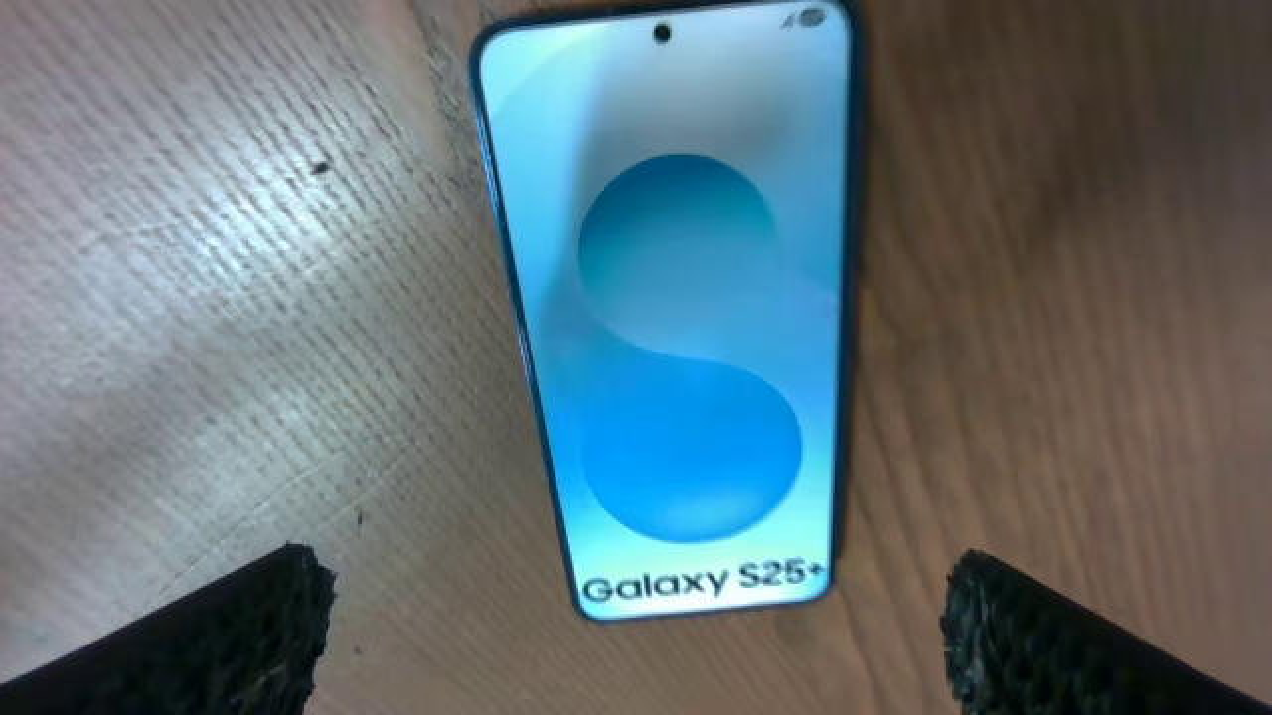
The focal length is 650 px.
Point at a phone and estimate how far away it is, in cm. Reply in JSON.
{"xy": [668, 116], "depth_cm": 13.0}
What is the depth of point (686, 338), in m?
0.151
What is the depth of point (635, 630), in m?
0.205
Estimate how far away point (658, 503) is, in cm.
17.2
